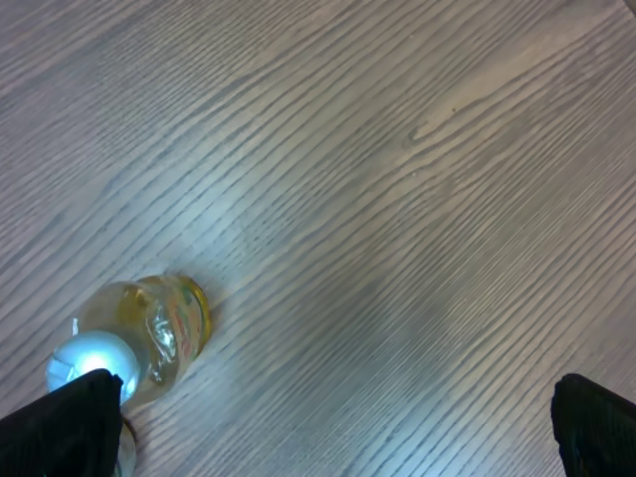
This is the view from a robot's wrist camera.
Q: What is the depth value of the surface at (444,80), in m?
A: 0.362 meters
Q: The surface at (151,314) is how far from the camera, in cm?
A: 22.3 centimeters
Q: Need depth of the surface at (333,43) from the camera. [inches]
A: 13.8 inches
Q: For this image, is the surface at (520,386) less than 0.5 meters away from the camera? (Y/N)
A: Y
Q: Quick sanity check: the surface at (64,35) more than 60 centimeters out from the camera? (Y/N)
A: N
